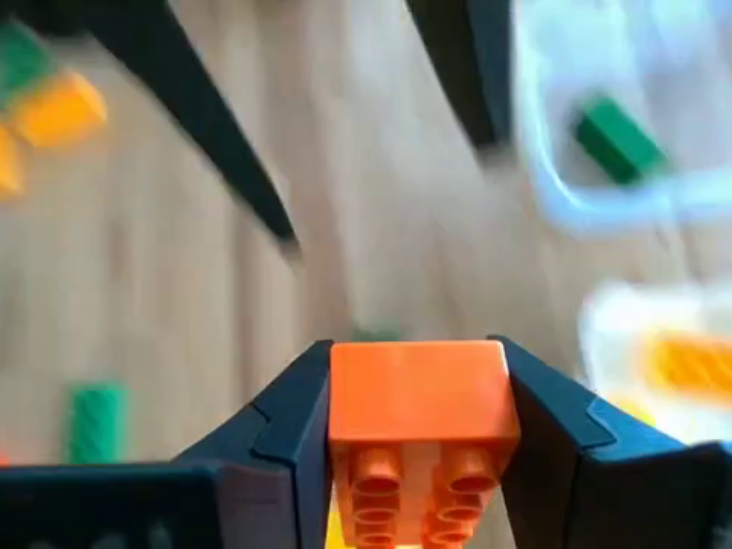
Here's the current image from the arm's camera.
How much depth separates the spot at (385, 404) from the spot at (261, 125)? 30.9 cm
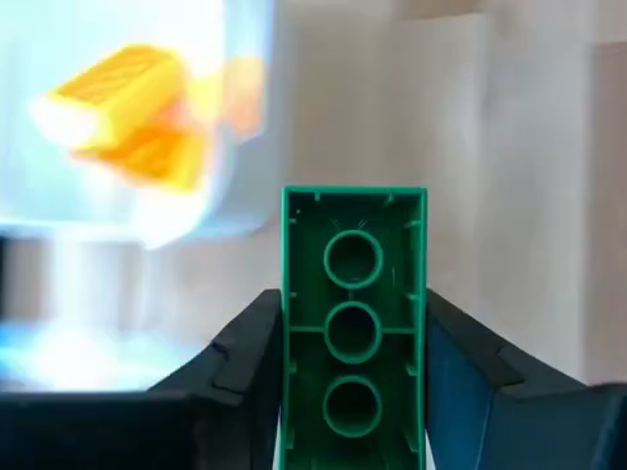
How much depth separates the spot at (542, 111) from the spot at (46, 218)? 6.7 cm
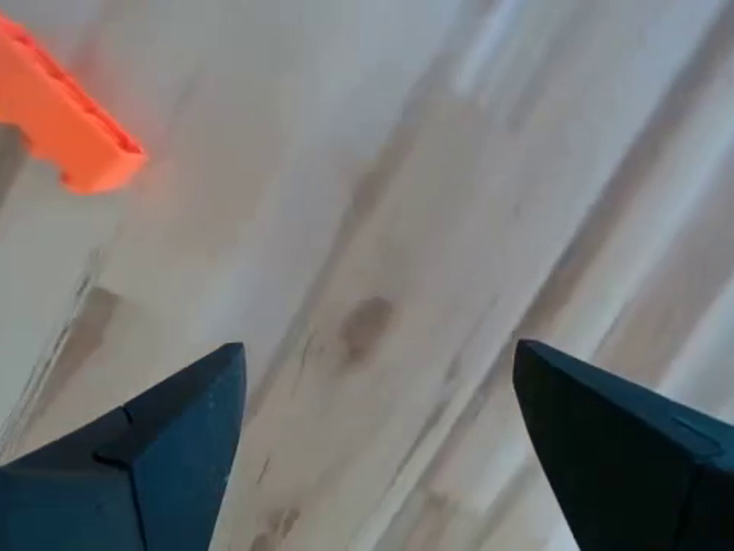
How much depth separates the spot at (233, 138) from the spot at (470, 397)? 4.6 cm
